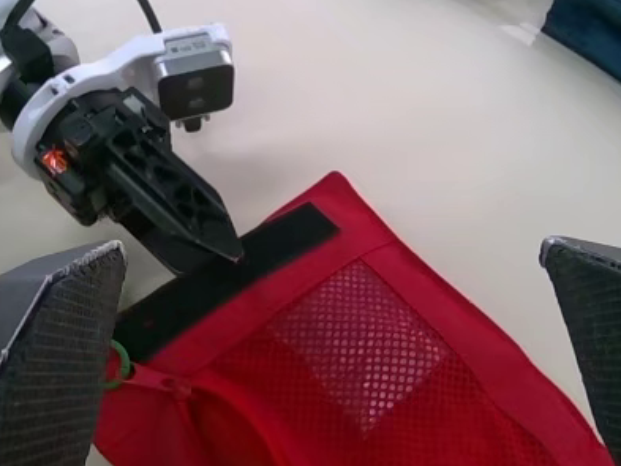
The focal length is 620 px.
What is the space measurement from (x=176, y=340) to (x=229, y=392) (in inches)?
1.41

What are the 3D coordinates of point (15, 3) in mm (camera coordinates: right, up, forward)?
(-145, 113, 292)

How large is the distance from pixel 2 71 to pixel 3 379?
27.1 centimetres

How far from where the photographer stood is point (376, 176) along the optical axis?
1.265 ft

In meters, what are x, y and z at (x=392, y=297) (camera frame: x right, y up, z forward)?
(0.040, -0.032, 0.310)

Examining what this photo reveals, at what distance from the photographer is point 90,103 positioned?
281 mm

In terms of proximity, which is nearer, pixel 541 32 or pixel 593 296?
pixel 593 296

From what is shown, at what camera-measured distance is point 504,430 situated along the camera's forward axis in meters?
0.271

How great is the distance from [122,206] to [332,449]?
146 millimetres

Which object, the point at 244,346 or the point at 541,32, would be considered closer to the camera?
the point at 244,346

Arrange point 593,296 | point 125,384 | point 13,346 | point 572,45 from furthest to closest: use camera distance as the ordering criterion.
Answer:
point 572,45 → point 125,384 → point 593,296 → point 13,346

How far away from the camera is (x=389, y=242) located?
338 millimetres

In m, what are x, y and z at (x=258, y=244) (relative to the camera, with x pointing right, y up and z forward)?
(-0.027, -0.006, 0.318)

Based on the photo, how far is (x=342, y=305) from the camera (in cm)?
30.2

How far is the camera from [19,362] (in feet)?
0.207

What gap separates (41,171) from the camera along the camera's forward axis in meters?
0.285

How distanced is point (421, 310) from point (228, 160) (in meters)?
0.147

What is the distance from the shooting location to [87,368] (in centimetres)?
8.2

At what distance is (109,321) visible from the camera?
0.308 ft

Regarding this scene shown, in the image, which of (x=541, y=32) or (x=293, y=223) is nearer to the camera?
(x=293, y=223)

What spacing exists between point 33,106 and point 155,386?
0.455 feet

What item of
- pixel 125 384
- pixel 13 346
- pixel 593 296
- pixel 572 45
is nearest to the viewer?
pixel 13 346

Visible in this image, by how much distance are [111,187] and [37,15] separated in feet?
0.334
